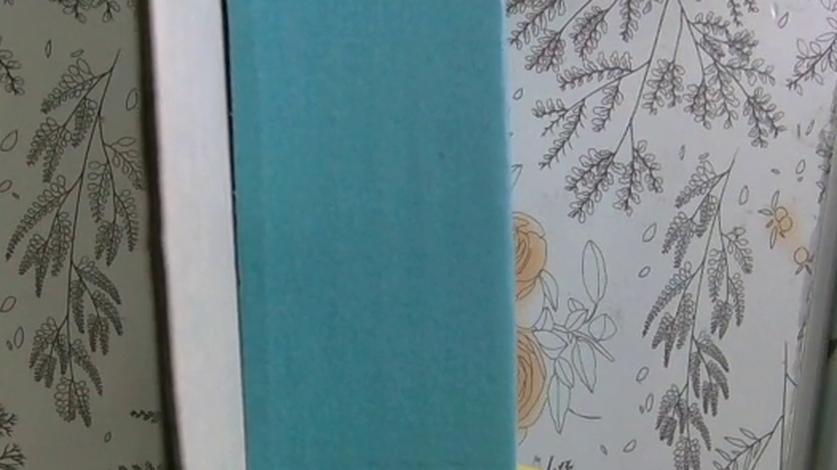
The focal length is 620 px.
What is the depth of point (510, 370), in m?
0.061
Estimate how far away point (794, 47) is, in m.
0.211
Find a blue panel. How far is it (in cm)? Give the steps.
Pixel: (365, 235)
Opposite edges: (237, 273), (513, 261)
Span in the image = sqrt((513 - 237)^2 + (273 - 261)^2) = 276 px
Actual span: about 2.6 cm
Distance from the camera = focal length * actual span / span in the image = 620 * 2.6 / 276 = 5.8 cm
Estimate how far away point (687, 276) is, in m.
0.210
